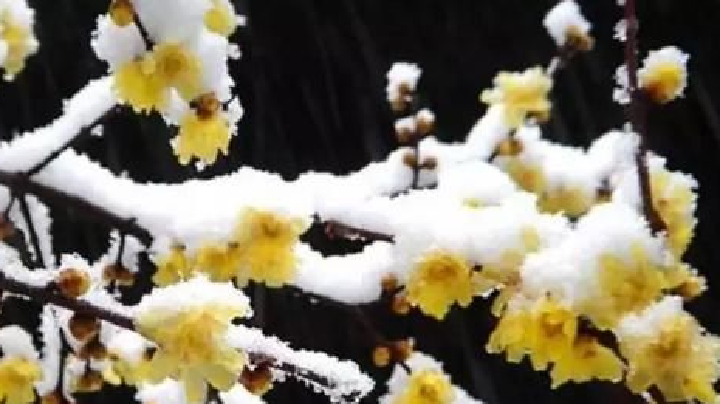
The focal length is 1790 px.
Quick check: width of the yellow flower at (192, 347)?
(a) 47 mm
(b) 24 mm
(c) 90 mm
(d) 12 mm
(b) 24 mm
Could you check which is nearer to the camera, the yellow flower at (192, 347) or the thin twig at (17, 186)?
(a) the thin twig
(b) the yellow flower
(b) the yellow flower
